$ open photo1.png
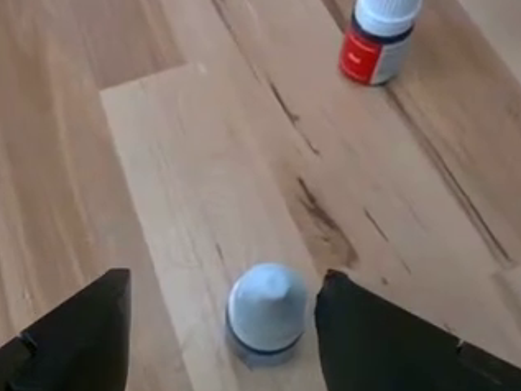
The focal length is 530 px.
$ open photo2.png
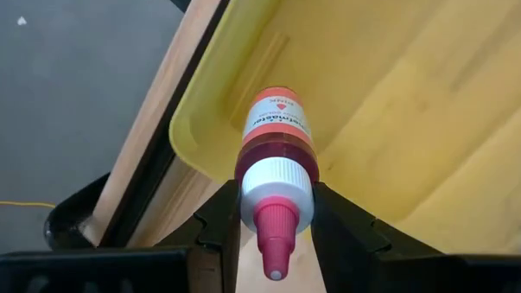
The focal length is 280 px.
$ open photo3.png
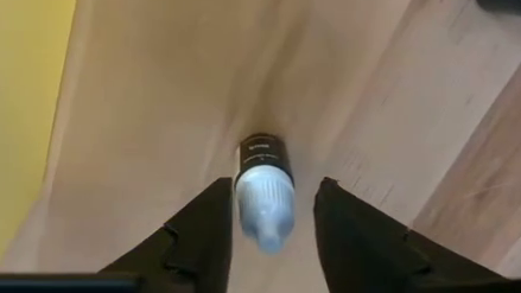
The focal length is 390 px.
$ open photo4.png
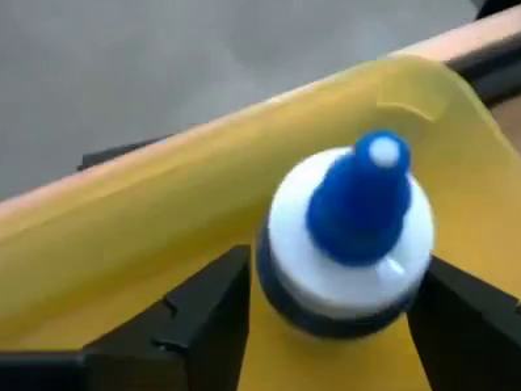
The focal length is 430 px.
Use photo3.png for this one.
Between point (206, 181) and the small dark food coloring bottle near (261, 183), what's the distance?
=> 4.5 cm.
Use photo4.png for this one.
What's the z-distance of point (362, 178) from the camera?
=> 6.1 cm.
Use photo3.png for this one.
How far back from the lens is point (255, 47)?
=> 12.4 cm.
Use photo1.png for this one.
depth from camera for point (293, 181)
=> 16.6 cm.
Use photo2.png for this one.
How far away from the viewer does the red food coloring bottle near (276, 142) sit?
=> 11.1 cm.
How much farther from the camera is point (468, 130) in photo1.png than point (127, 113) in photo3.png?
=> 4.5 cm.
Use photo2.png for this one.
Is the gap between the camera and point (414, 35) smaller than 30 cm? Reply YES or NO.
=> YES.
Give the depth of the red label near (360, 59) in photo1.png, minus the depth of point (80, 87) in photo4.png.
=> -100.2 cm.
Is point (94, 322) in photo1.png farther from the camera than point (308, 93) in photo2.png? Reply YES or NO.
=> NO.
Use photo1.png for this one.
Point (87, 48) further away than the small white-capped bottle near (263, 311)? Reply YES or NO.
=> YES.
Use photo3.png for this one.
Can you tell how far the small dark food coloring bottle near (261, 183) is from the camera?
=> 10.4 cm.
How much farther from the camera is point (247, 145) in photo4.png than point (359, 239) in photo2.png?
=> 7.9 cm.
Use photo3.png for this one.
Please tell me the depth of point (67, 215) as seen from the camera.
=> 14.9 cm.
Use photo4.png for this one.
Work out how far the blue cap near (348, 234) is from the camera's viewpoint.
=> 6.8 cm.
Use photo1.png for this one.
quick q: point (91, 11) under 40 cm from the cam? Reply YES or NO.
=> YES.
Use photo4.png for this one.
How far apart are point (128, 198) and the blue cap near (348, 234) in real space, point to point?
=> 9.5 cm.
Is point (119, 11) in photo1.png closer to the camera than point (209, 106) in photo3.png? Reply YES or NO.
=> NO.
